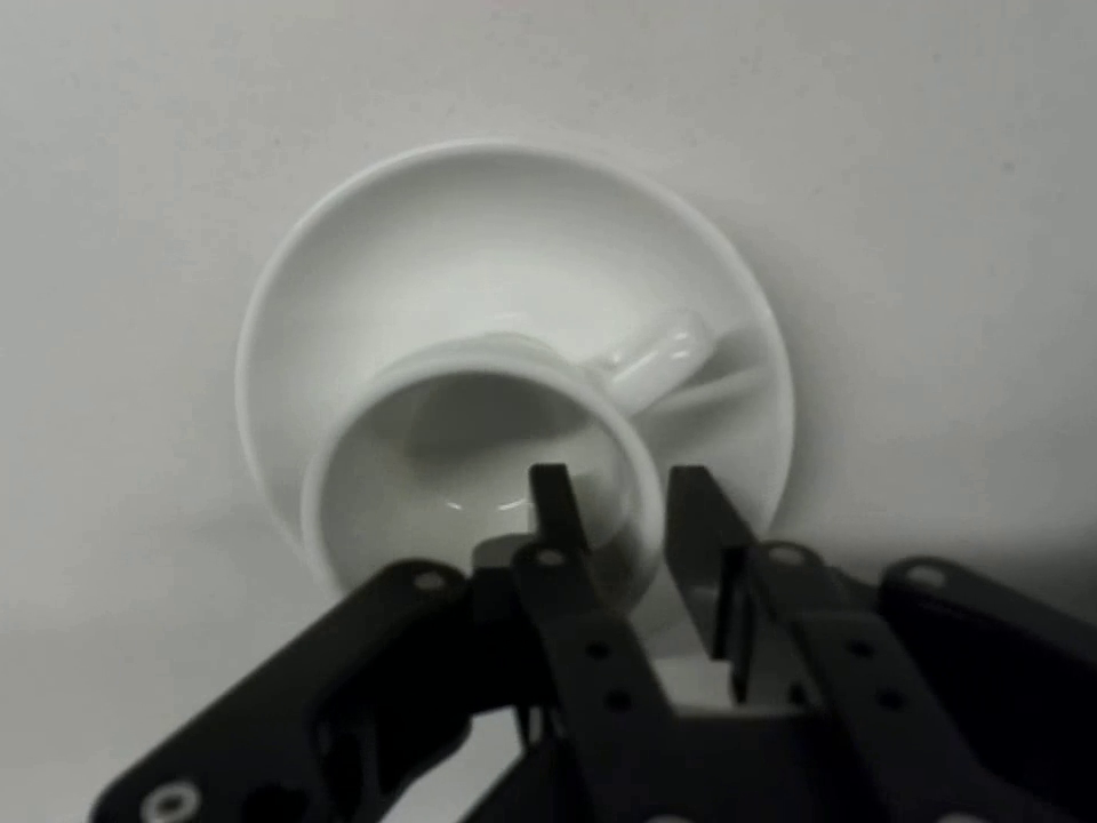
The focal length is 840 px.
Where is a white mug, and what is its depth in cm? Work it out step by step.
Pixel: (479, 407)
Edge pixels: (322, 440), (652, 459)
Apparent span = sqrt((652 - 322)^2 + (459 - 440)^2) = 331 px
True span: about 7.2 cm
Distance = focal length * true span / apparent span = 840 * 7.2 / 331 = 18.3 cm
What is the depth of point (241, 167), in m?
0.187
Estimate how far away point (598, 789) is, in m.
0.074
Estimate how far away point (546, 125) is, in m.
0.171
